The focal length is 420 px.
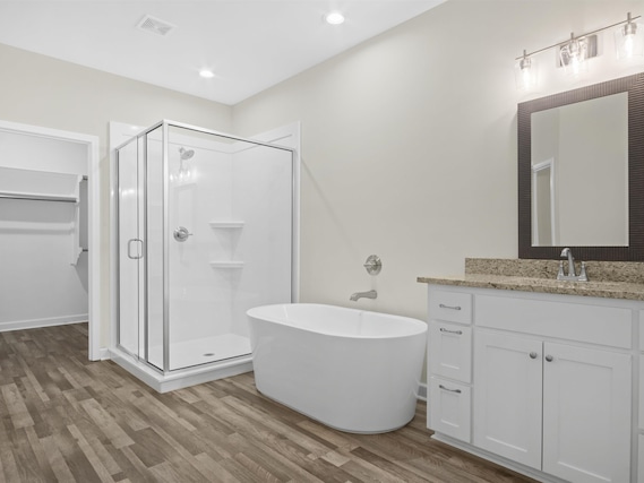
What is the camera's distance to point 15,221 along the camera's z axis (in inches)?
210

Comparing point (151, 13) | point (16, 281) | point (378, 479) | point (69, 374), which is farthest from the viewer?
point (16, 281)

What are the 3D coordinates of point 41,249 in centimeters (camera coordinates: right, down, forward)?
(-361, 10, 551)

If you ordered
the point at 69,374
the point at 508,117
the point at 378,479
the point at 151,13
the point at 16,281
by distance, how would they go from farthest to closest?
the point at 16,281
the point at 69,374
the point at 151,13
the point at 508,117
the point at 378,479

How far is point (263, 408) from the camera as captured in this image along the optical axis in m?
2.80

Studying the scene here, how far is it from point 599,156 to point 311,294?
2.48 m

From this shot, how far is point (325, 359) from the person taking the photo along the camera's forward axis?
249cm

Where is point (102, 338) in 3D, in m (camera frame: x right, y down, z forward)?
(-2.06, 0.92, 4.01)

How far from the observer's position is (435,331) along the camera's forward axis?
2212 mm

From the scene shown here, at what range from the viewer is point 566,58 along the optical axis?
222cm

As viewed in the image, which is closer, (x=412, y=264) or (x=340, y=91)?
(x=412, y=264)

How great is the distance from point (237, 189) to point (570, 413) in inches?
118

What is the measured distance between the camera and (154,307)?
11.1 feet

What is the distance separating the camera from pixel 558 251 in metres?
2.26

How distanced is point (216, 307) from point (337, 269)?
113cm

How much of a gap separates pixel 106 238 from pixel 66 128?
104 cm

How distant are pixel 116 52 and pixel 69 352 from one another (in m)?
2.90

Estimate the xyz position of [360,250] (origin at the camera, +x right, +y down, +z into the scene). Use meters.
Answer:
(0.32, 0.07, 3.40)

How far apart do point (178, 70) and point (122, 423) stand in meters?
3.05

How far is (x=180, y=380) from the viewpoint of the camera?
3.20 metres

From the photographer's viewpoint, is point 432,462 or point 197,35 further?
point 197,35

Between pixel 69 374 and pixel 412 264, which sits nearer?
pixel 412 264

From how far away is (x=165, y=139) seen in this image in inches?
129
